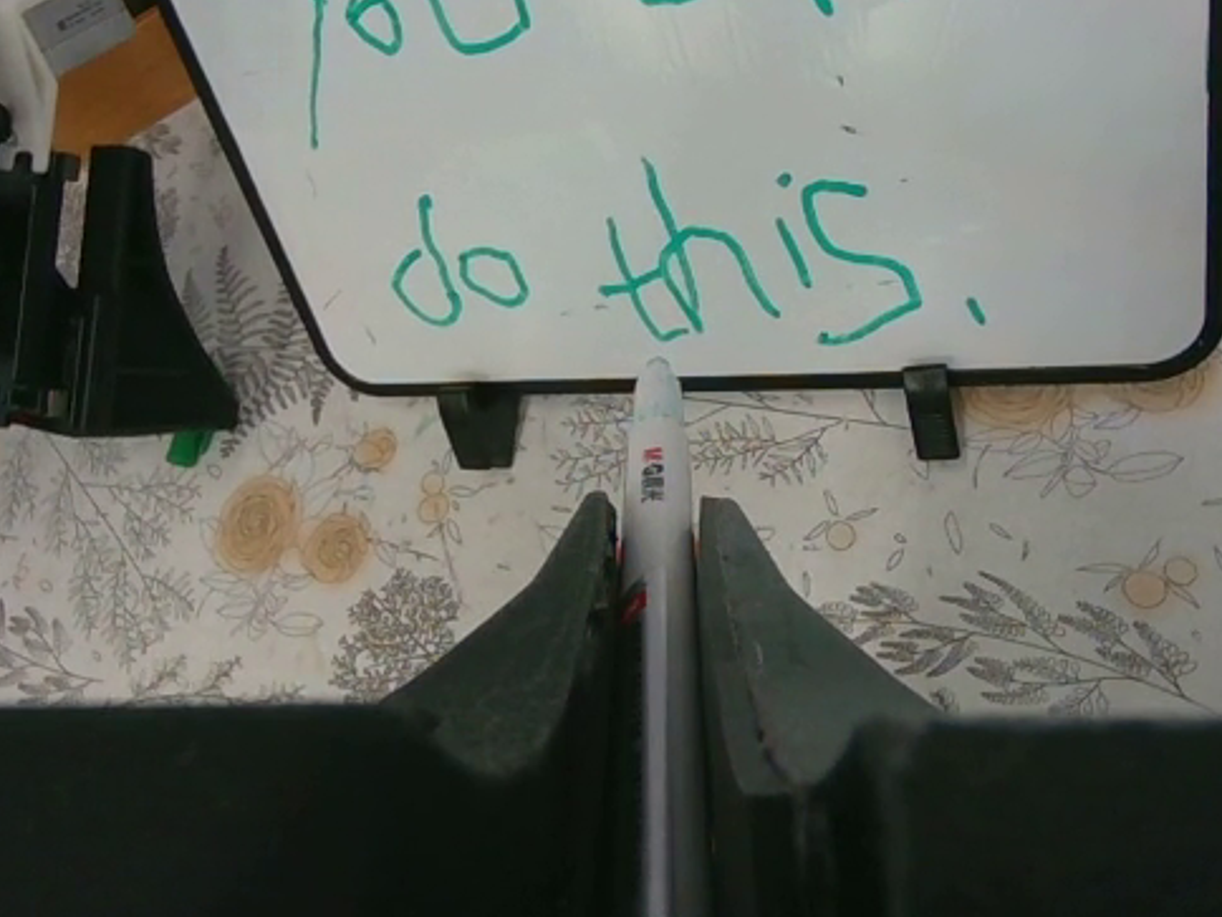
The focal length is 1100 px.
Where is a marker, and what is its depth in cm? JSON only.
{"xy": [665, 887], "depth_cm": 8.1}
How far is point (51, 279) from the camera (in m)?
0.358
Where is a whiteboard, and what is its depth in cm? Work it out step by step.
Location: (710, 56)
Edge pixels: (200, 78), (1208, 78)
Apparent size = 1208 - 200 = 1008 px
Real size ≈ 29.0 cm
Depth = focal length * real size / apparent size = 1100 * 29.0 / 1008 = 31.6 cm
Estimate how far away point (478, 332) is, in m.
0.369
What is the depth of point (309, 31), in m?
0.324
